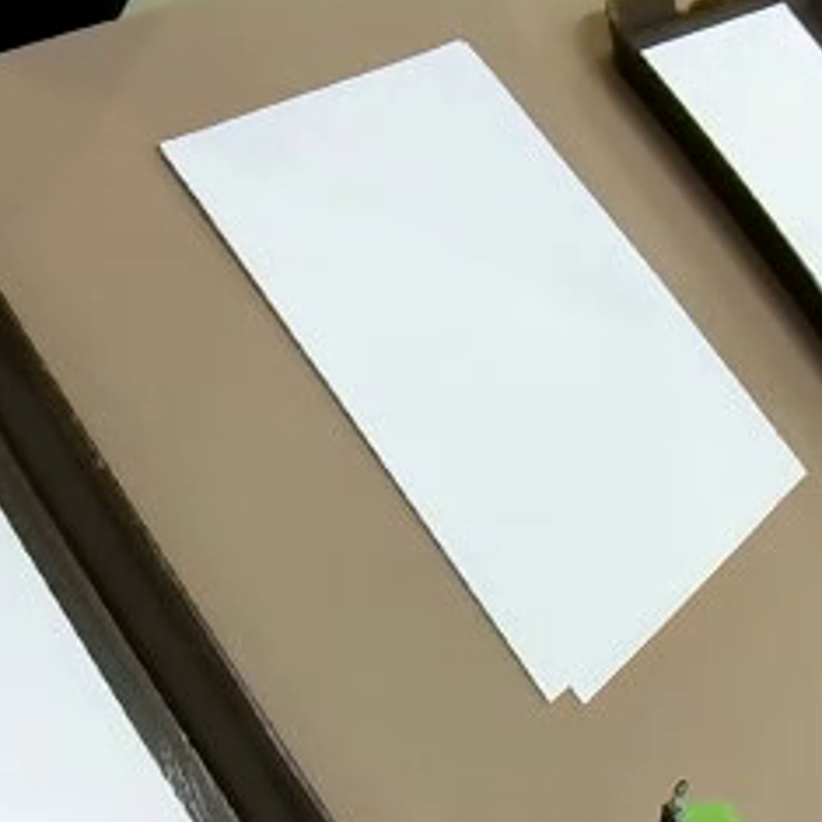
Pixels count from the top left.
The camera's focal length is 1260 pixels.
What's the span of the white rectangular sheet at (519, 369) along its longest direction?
300 mm

